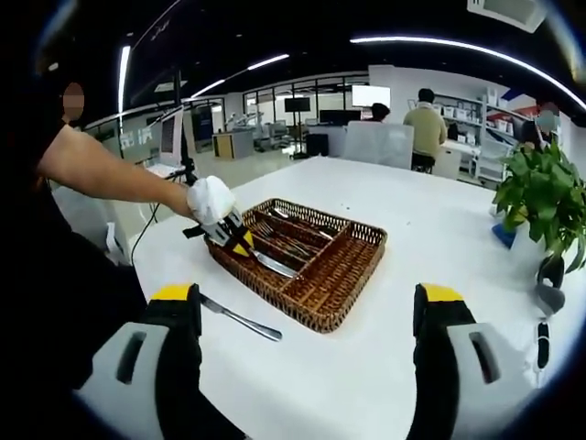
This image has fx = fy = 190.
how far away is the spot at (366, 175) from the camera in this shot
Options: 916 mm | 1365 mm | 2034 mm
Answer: 916 mm
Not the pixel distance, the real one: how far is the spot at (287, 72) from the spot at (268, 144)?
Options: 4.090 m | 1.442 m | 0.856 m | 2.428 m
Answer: 2.428 m
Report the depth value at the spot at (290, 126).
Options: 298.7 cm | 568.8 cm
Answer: 568.8 cm
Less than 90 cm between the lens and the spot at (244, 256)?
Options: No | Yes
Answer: Yes
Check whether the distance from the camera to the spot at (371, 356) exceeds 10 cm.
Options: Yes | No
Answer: Yes
